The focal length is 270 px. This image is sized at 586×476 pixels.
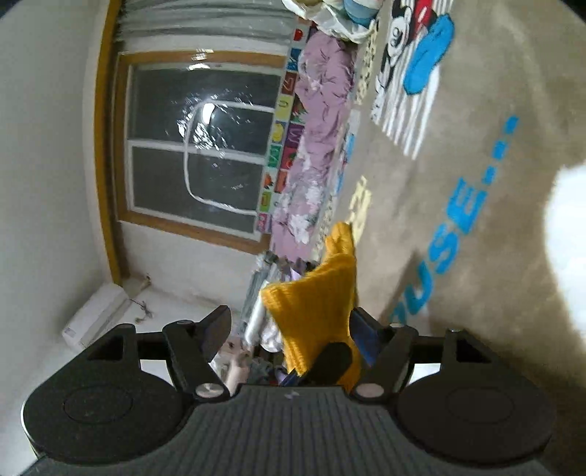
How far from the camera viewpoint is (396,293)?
0.591ft

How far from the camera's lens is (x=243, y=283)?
2476 mm

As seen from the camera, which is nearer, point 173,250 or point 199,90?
point 199,90

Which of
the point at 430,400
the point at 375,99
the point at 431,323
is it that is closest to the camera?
the point at 430,400

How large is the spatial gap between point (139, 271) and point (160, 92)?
1.86 m

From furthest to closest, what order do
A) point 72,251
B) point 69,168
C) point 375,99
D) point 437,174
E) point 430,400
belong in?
point 72,251
point 69,168
point 375,99
point 437,174
point 430,400

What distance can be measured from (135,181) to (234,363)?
2133 millimetres

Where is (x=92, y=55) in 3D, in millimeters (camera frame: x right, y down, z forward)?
(-1544, -1494, 1296)

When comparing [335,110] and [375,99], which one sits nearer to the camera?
[375,99]

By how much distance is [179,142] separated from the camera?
6.233 feet

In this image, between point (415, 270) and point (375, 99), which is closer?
point (415, 270)

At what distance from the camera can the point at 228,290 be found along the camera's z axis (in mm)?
2551

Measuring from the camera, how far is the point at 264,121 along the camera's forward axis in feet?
5.63

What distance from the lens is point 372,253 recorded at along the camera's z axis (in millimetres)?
271

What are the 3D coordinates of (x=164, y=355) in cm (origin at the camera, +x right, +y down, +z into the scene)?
(-4.4, 3.8, 8.2)

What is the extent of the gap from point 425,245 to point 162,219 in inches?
98.86

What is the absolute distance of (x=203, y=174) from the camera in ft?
6.57

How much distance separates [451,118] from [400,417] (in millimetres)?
164

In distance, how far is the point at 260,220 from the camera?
208.5cm

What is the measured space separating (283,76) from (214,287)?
1.96 meters

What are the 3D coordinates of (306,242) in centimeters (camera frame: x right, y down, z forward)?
(10.2, -2.2, 161.3)

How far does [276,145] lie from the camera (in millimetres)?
1761

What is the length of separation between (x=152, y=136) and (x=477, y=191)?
2.34 meters
